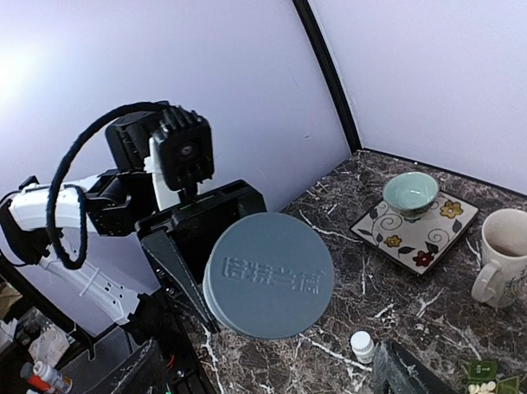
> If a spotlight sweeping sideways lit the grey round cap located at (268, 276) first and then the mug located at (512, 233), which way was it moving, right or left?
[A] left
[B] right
[B]
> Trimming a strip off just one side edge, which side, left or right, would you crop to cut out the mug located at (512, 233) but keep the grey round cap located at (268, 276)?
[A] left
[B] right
[B]
